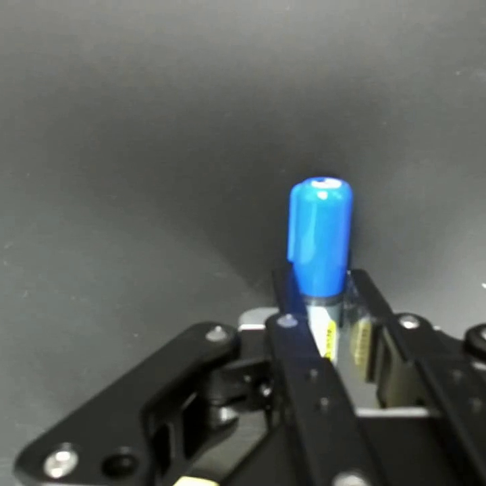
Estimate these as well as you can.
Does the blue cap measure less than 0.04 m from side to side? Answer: yes
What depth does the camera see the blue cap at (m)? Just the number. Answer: 0.155
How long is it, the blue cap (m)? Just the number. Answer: 0.040
